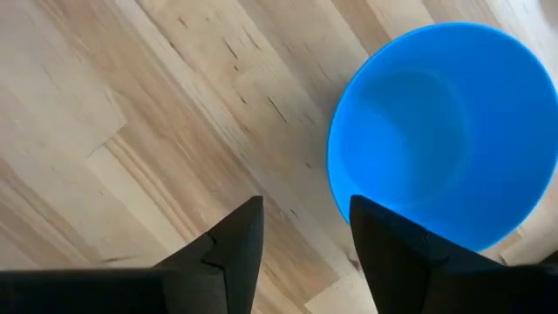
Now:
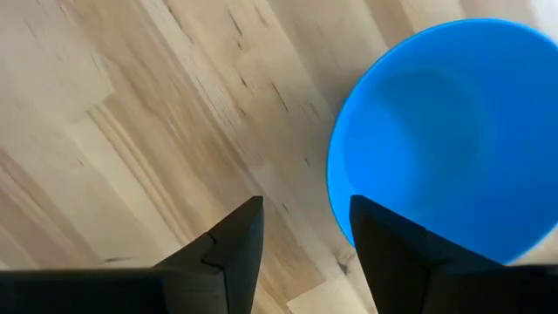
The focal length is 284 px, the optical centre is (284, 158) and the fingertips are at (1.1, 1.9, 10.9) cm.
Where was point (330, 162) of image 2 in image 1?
[330, 162]
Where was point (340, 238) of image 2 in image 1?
[349, 237]
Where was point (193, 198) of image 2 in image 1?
[206, 212]
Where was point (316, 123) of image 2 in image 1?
[313, 131]
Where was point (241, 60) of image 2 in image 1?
[239, 81]
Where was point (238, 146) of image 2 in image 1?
[245, 160]
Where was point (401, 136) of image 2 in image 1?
[392, 134]
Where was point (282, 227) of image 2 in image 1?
[292, 230]
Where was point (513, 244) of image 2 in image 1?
[498, 228]
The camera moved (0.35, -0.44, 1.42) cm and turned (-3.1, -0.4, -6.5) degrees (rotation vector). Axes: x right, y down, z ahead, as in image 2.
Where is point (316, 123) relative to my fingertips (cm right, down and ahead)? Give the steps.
Match in image 1: (313, 131)
Lens distortion: small
Without the rotation = (313, 131) rotated by (3.1, 0.4, 6.5) degrees = (319, 119)
Disparity in y = 119 - 123 = -4 px, too small to triangulate
Estimated depth ≈ 16.8 cm
Right of the camera = (x - centre x) × depth / focal length = (316 - 284) × 16.8 / 284 = 1.9 cm
Down from the camera = (y - centre y) × depth / focal length = (123 - 158) × 16.8 / 284 = -2.1 cm
Offset = (right, down, depth) - fingertips = (1.9, -2.1, 16.8) - (1.1, 1.9, 10.9) = (0.8, -4.0, 5.9) cm
Is that point where the fingertips would close? no
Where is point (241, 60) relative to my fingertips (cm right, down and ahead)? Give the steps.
Match in image 1: (239, 81)
Lens distortion: small
Without the rotation = (239, 81) rotated by (3.1, 0.4, 6.5) degrees = (250, 60)
Disparity in x = 250 - 241 = 9 px, too small to triangulate
Estimated depth ≈ 15.7 cm
Right of the camera = (x - centre x) × depth / focal length = (241 - 284) × 15.7 / 284 = -2.4 cm
Down from the camera = (y - centre y) × depth / focal length = (60 - 158) × 15.7 / 284 = -5.4 cm
Offset = (right, down, depth) - fingertips = (-2.4, -5.4, 15.7) - (1.1, 1.9, 10.9) = (-3.5, -7.3, 4.8) cm
Is that point where the fingertips would close? no
